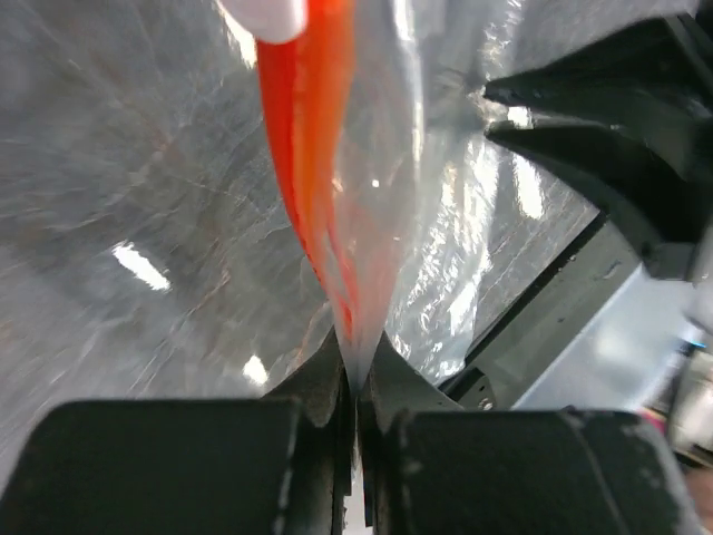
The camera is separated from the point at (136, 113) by 14.6 centimetres.
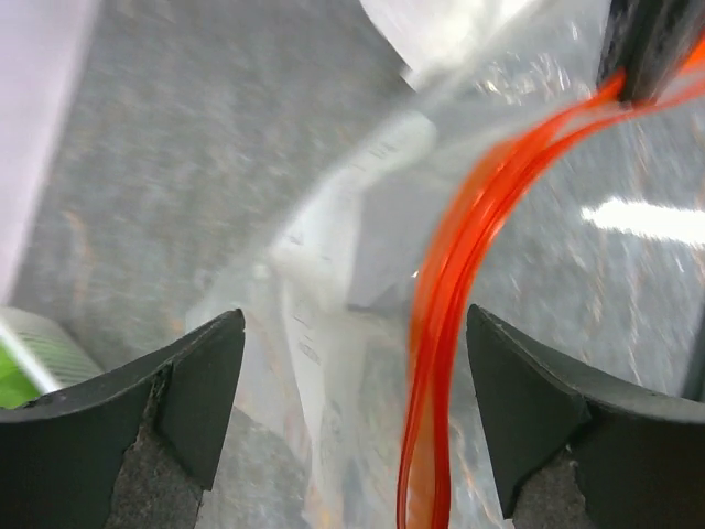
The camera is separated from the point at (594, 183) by 33.3 centimetres.
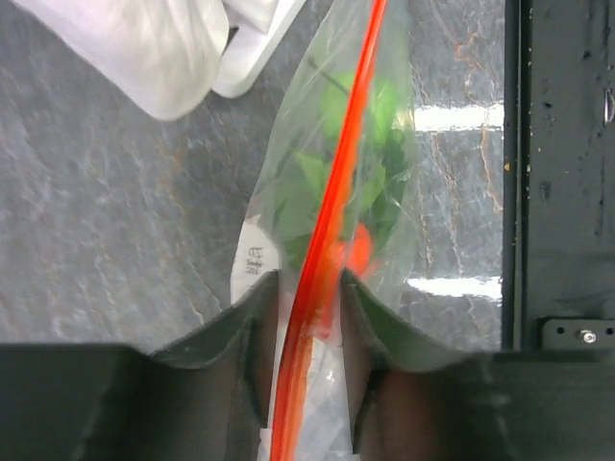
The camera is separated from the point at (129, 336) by 36.4 centimetres.
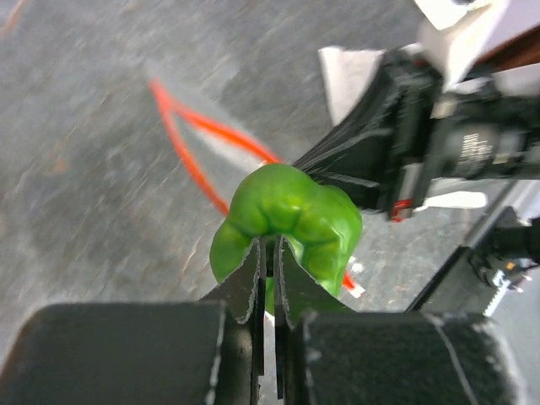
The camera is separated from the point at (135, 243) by 37.2 centimetres.
